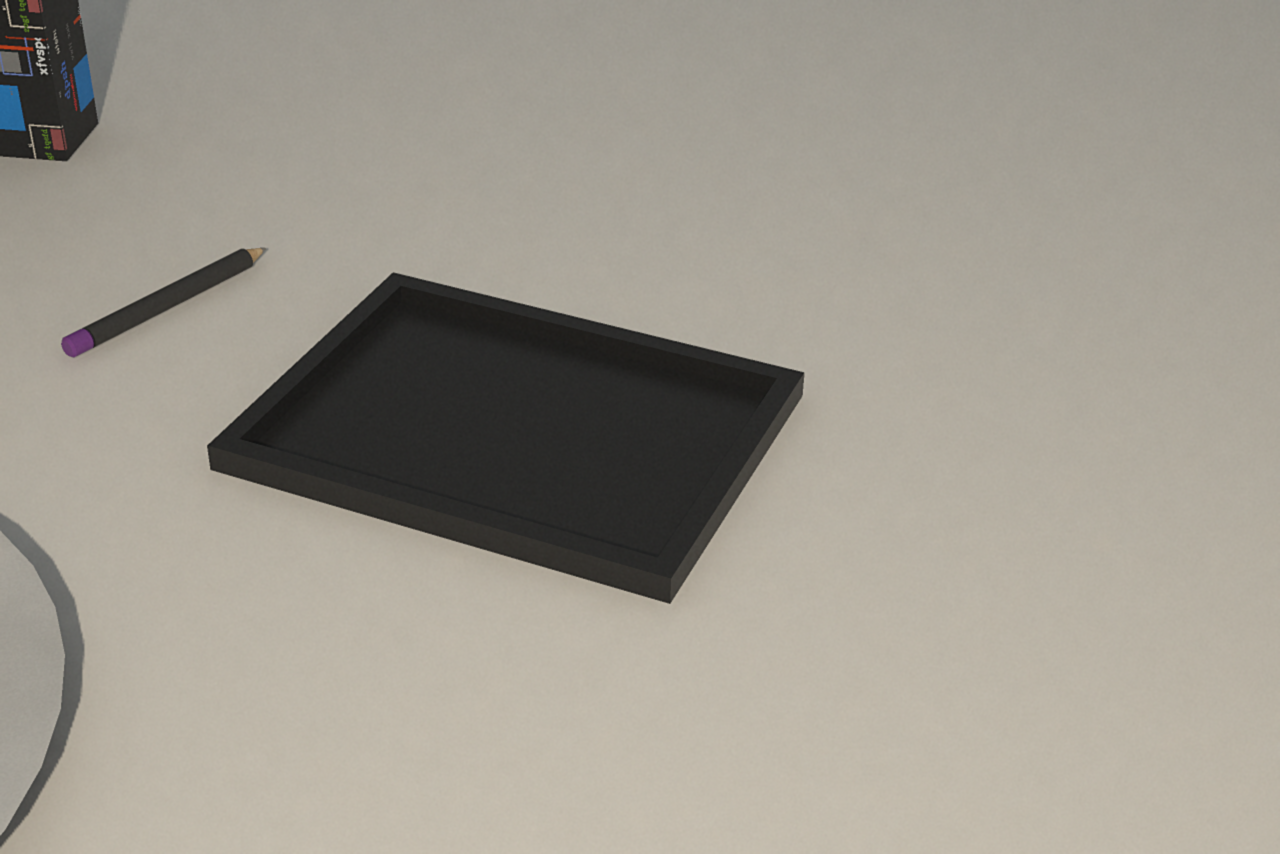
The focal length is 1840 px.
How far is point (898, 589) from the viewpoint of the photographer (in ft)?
1.881

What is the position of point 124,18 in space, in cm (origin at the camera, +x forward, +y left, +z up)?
(92.5, 25.9, 20.5)

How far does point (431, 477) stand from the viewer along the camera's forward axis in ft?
2.004

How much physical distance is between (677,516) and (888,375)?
0.119 meters

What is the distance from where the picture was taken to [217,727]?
0.518 metres

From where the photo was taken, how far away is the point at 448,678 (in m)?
0.536

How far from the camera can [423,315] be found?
2.277 feet

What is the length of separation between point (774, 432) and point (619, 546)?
8.2cm

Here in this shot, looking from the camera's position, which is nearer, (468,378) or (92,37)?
(468,378)

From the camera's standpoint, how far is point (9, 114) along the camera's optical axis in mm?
786

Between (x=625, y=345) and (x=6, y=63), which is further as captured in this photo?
(x=6, y=63)

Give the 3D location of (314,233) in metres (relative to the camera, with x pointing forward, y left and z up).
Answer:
(0.750, 0.132, 0.079)

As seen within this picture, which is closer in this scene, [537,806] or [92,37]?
[537,806]

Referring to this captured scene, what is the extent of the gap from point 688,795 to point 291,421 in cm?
21.5

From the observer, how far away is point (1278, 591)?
57.6 cm

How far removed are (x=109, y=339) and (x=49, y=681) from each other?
0.658 feet

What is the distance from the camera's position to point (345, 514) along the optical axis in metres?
0.599
